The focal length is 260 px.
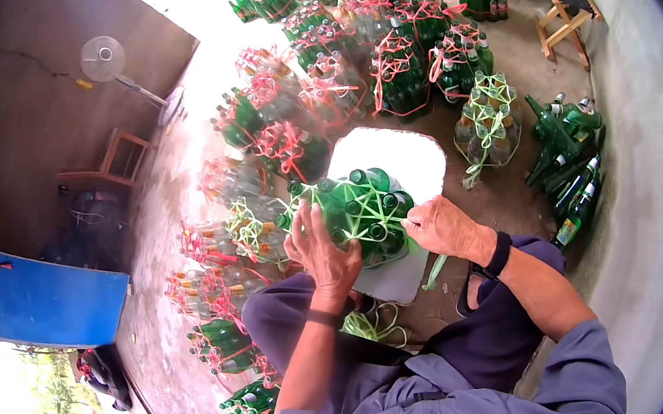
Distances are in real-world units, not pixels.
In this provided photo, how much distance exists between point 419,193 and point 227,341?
893mm

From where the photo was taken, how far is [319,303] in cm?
42.5

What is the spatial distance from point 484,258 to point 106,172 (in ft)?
7.961

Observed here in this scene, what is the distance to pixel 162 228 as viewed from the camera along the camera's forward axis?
154.2 cm

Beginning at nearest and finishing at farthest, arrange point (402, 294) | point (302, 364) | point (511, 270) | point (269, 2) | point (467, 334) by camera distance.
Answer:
point (511, 270) < point (302, 364) < point (467, 334) < point (402, 294) < point (269, 2)

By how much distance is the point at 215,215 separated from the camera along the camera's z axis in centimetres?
131.3

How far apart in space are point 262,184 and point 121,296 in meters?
1.831

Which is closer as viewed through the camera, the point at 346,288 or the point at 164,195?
the point at 346,288

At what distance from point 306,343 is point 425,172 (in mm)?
501

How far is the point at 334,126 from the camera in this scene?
95.1 cm

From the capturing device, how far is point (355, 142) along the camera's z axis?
73.7 cm

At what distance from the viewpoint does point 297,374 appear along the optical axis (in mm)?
345

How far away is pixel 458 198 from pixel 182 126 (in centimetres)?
192.3

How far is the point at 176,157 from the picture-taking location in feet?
5.416

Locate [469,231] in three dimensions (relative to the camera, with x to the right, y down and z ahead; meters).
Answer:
(0.187, 0.033, 0.315)

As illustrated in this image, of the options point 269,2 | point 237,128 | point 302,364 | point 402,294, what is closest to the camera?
point 302,364

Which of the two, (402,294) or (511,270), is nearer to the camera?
(511,270)

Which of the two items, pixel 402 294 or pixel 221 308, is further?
pixel 221 308

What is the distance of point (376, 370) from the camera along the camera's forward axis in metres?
0.425

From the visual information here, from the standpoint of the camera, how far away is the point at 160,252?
1.478m

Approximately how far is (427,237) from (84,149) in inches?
98.72

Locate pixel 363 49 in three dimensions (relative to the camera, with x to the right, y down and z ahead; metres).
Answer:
(0.154, -0.737, 1.045)

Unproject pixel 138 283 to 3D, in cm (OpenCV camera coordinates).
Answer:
(-156.7, 61.8, 160.1)
